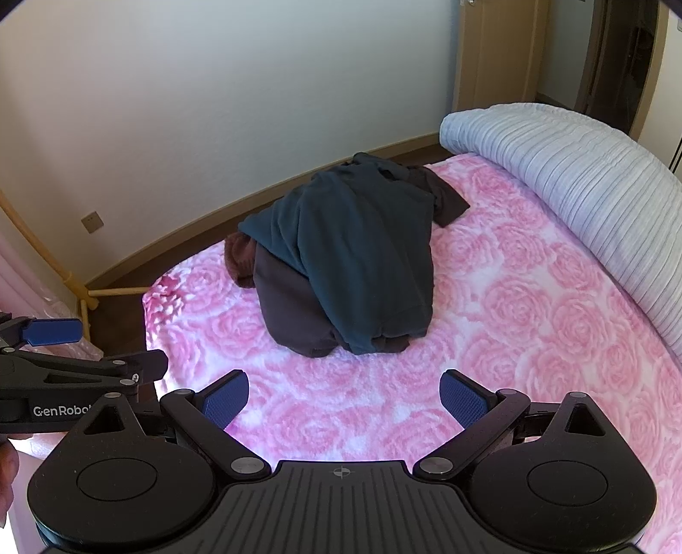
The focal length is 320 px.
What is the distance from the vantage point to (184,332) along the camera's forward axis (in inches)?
16.60

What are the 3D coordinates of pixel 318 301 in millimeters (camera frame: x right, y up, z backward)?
(-28, -31, -404)

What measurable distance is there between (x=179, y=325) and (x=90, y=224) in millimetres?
1122

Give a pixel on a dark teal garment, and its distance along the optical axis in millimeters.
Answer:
(364, 256), 403 millimeters

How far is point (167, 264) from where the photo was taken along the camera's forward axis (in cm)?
135.2

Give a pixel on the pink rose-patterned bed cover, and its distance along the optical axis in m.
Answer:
(514, 278), 0.447 m

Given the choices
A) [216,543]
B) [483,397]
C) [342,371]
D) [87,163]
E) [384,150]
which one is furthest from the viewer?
[384,150]

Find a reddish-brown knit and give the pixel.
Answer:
[239, 256]

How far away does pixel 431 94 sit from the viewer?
1.380 metres

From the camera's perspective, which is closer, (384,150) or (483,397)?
(483,397)

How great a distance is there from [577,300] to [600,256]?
11.9 cm

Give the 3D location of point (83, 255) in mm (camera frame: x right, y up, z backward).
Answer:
(-1197, 120, -1160)

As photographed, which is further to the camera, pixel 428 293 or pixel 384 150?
pixel 384 150

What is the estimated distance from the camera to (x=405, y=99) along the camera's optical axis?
4.475 feet

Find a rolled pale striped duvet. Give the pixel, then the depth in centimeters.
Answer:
(579,179), 45.6 centimeters

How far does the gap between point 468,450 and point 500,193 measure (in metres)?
0.616

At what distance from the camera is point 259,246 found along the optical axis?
0.463 m

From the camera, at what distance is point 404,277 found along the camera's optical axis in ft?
1.339

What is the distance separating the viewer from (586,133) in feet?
1.701

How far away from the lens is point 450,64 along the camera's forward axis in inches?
49.90

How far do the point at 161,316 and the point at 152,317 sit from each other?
17 mm
